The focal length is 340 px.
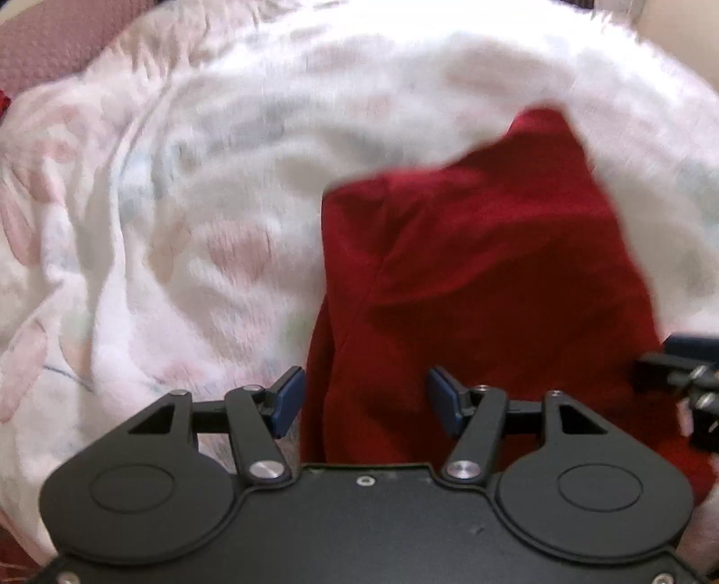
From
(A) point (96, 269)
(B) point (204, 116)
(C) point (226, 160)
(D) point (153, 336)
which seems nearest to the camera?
(D) point (153, 336)

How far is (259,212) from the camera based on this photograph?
334 mm

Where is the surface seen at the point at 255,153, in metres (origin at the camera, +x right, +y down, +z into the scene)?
(-0.141, -0.181, 0.392)

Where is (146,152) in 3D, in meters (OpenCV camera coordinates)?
(-0.349, -0.227, 0.421)

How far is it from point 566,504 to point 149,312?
32.6 centimetres

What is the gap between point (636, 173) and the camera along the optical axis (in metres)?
0.296

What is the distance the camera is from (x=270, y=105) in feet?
1.501

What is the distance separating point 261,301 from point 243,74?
56.9 centimetres

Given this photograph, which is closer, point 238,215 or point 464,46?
point 238,215

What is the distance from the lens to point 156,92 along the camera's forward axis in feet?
1.633

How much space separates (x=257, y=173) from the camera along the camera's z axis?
0.370m

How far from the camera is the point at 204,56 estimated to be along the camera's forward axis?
632mm

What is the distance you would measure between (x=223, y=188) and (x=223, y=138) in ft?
0.412

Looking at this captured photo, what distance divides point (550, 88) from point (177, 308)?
0.650m

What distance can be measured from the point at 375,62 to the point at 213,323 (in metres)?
0.542

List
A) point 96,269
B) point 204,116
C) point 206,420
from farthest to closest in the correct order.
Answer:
1. point 204,116
2. point 96,269
3. point 206,420

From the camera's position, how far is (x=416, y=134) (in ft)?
1.247

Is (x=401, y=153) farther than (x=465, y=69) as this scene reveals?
No

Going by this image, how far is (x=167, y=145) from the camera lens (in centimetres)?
43.3

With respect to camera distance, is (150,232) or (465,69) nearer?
(150,232)

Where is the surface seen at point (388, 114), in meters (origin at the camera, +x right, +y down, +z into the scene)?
(0.032, -0.243, 0.411)

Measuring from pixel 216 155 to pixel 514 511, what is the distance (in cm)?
48.7

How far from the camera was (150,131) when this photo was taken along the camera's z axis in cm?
45.2
